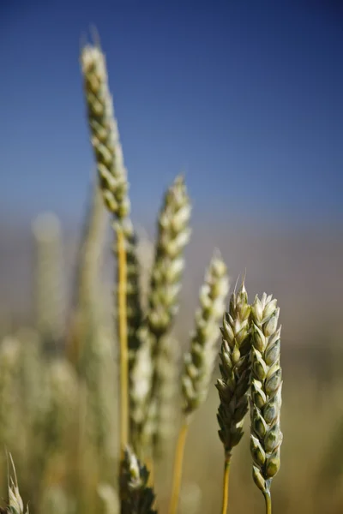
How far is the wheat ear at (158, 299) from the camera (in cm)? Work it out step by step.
Opposite edges: (176, 176), (143, 456)
True size ≈ 15.3 cm
Size in pixels = sqrt((176 - 143)^2 + (456 - 176)^2) = 282 px
Focal length ≈ 1050 px
Depth = focal length * true size / size in pixels = 1050 * 15.3 / 282 = 57.0 cm
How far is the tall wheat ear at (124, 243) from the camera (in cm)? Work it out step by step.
Opposite edges: (96, 46), (137, 429)
True size ≈ 20.6 cm
Size in pixels = sqrt((137 - 96)^2 + (429 - 46)^2) = 385 px
Depth = focal length * true size / size in pixels = 1050 * 20.6 / 385 = 56.2 cm
